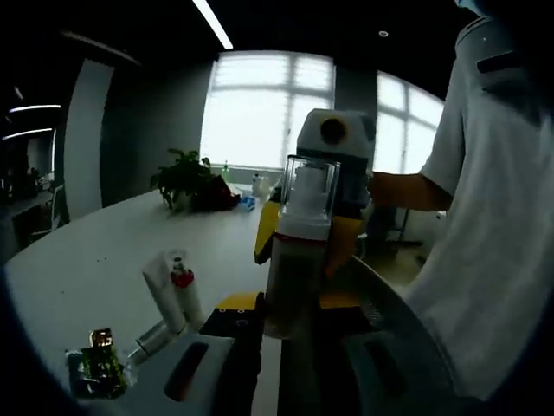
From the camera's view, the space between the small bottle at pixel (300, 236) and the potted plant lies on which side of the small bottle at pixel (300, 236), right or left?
left
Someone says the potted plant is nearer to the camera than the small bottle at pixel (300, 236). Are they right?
no
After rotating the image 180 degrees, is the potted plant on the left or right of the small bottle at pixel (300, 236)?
right
